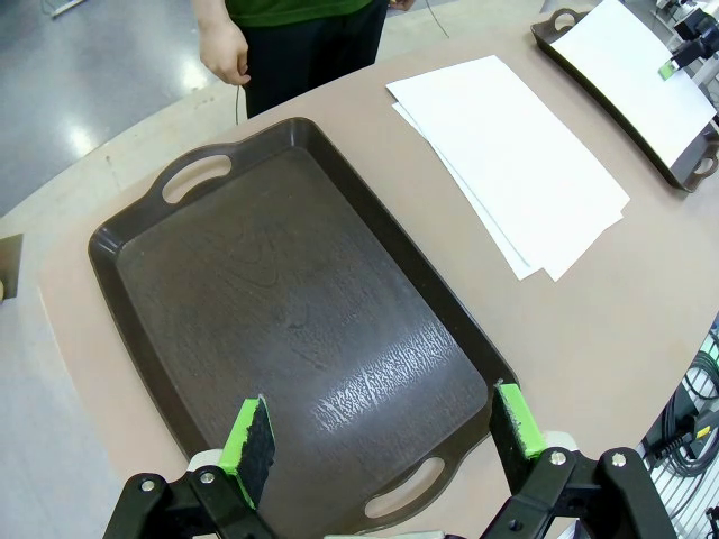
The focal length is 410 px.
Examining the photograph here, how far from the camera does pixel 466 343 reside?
0.38 meters

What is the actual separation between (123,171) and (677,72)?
5.866ft

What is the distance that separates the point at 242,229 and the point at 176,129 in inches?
53.25

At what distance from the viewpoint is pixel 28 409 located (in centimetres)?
105.3

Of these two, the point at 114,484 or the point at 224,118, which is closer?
the point at 114,484

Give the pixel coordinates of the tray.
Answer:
(282, 292)

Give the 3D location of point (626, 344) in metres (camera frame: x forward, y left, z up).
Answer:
(0.411, -0.325, -0.085)

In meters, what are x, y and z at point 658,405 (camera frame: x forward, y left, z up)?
(0.388, -0.375, -0.164)

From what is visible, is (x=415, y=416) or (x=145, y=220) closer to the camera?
(x=415, y=416)

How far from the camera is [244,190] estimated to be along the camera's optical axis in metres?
0.42

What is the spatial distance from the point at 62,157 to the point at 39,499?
1.38 metres

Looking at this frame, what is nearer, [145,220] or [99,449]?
[145,220]

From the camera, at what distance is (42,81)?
152.8 cm

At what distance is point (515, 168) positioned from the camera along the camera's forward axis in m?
0.47

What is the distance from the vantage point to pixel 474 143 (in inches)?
18.98

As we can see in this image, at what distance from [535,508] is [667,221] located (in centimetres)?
60.9

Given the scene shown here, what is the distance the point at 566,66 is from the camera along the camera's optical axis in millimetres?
548

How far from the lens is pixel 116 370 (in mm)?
354
